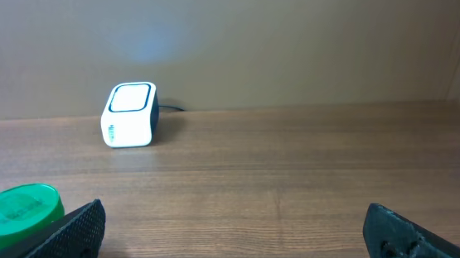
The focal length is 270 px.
How much further along its pointing direction must the tool tip go to reach the level of the green container at (24, 208), in inches?
Answer: About 4.5 in.
Which way should I jog the tool to line it up with the green container at (24, 208), left or right?
Answer: Left.
